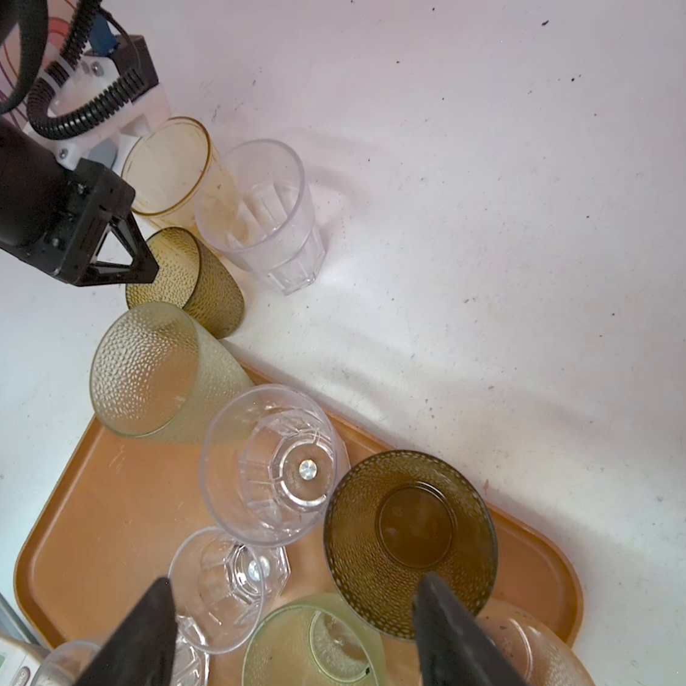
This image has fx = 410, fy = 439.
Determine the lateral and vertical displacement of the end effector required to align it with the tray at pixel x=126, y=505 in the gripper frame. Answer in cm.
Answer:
13.7 cm to the left, then 17.5 cm down
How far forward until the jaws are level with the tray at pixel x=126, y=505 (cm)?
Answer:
20.7 cm
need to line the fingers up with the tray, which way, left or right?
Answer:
left
